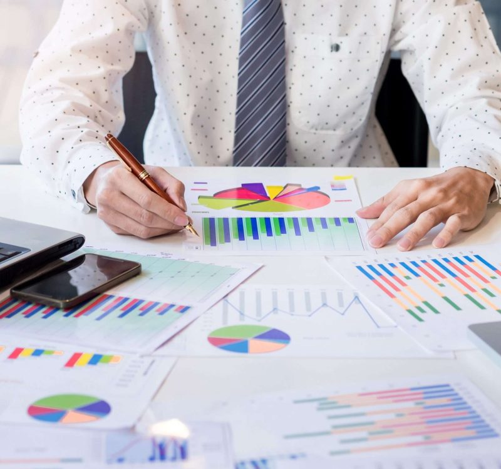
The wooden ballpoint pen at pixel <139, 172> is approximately 11 millimeters in width.
